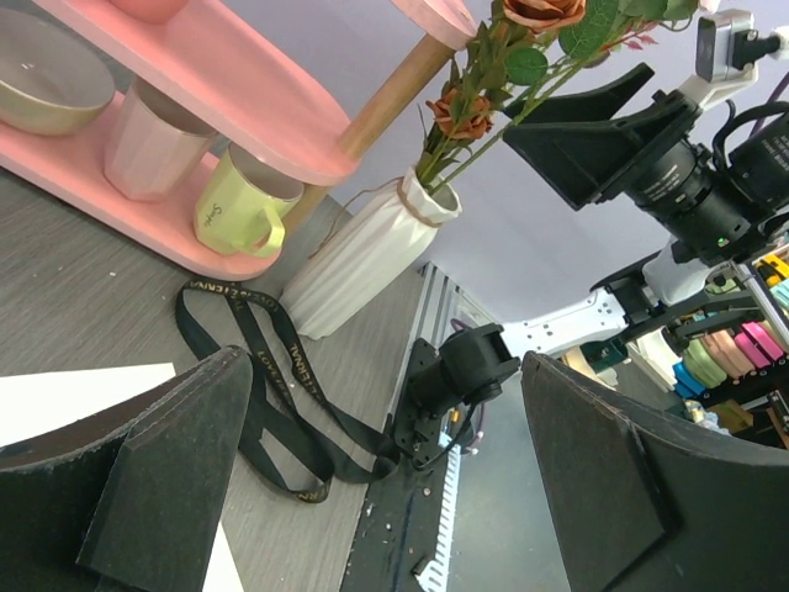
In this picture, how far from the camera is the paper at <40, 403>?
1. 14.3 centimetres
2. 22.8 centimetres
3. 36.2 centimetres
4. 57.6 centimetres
3.
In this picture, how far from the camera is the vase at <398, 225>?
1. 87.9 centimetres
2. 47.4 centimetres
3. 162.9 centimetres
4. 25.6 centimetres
2.
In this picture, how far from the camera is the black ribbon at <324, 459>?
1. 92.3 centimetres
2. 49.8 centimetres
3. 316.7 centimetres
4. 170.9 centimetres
2.
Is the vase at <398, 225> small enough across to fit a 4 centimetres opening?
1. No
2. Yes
1.
